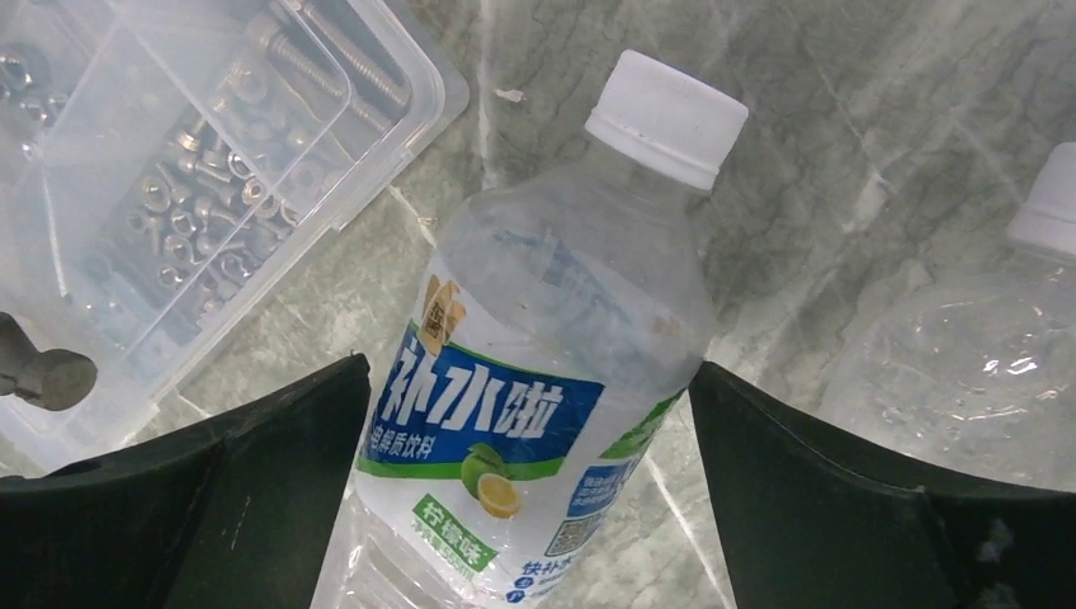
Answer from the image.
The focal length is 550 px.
In a coordinate system for this image where y increases upward, would the small round cap at (666, 119) get a higher y value than the bottle at (558, 335)? Return JSON.
=> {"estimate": "yes"}
Moving your eyes downward from the top of the picture, which do you hit first: the small round cap at (666, 119) or the bottle at (558, 335)? Return JSON.
=> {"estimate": "the small round cap"}
